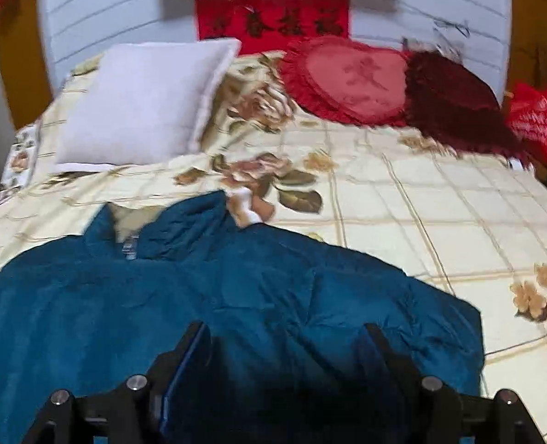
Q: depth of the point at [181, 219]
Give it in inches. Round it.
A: 10
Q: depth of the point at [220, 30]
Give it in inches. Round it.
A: 30
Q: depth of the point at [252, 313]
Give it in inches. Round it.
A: 6
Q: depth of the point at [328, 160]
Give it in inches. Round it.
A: 19
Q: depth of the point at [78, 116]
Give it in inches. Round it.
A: 21
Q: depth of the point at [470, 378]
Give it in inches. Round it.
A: 4
